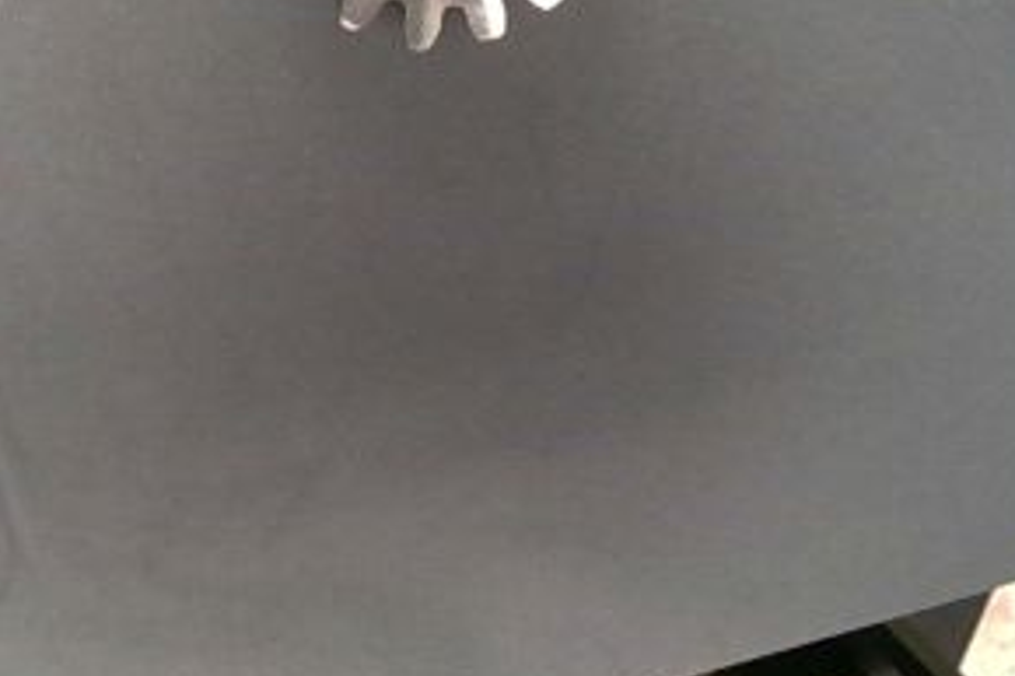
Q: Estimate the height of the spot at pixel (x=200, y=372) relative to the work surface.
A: 0mm
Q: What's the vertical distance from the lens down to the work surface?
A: 226mm
